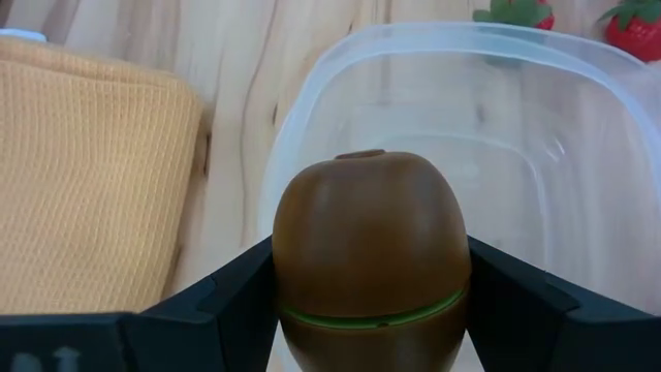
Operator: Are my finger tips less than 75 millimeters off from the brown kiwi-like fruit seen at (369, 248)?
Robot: yes
